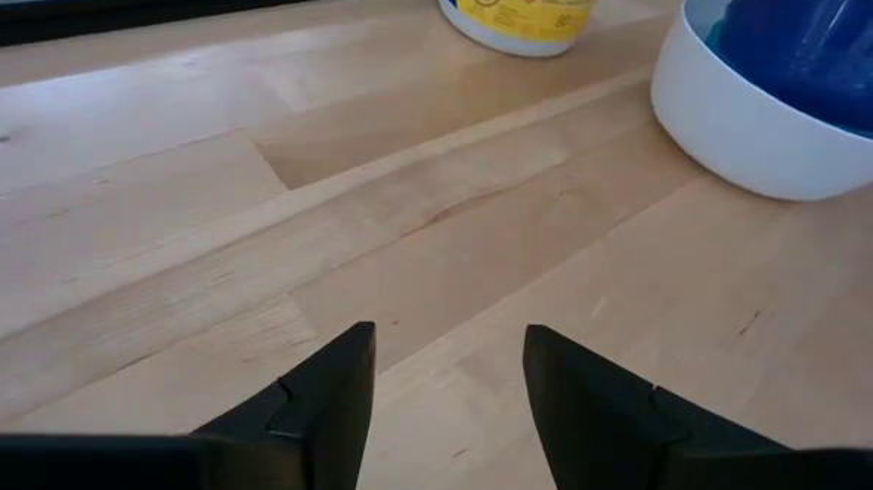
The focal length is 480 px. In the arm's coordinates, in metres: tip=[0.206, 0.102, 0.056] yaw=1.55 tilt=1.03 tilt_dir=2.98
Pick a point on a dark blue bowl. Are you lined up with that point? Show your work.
Dark blue bowl: at (795, 33)
Where the gripper would land if it went straight down: (390, 431)
Error right in the picture ≈ 0.224 m
Error up in the picture ≈ 0.228 m
Picture right, in the arm's axes = (cos(yaw), sin(yaw)) = (cos(1.55), sin(1.55)) = (0.021, 1.000)
Picture up, in the arm's axes = (-sin(yaw), cos(yaw)) = (-1.000, 0.021)
Move = error right × picture right + error up × picture up = 0.224 × (0.021, 1.000) + 0.228 × (-1.000, 0.021) = (-0.223, 0.229) m
Goal = tip + move = (0.206, 0.102) + (-0.223, 0.229) = (-0.017, 0.331) m
Distance to move = √((-0.223)² + 0.229²) = 0.320 m
Lined up (within 0.02 m)? 0.320 ≥ 0.02, so no
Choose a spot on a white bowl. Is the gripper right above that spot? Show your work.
White bowl: at (776, 151)
Where the gripper would land if it went straight down: (390, 431)
Error right in the picture ≈ 0.189 m
Error up in the picture ≈ 0.143 m
Picture right, in the arm's axes = (cos(yaw), sin(yaw)) = (cos(1.55), sin(1.55)) = (0.021, 1.000)
Picture up, in the arm's axes = (-sin(yaw), cos(yaw)) = (-1.000, 0.021)
Move = error right × picture right + error up × picture up = 0.189 × (0.021, 1.000) + 0.143 × (-1.000, 0.021) = (-0.139, 0.192) m
Goal = tip + move = (0.206, 0.102) + (-0.139, 0.192) = (0.067, 0.294) m
Distance to move = √((-0.139)² + 0.192²) = 0.237 m
Lined up (within 0.02 m)? 0.237 ≥ 0.02, so no
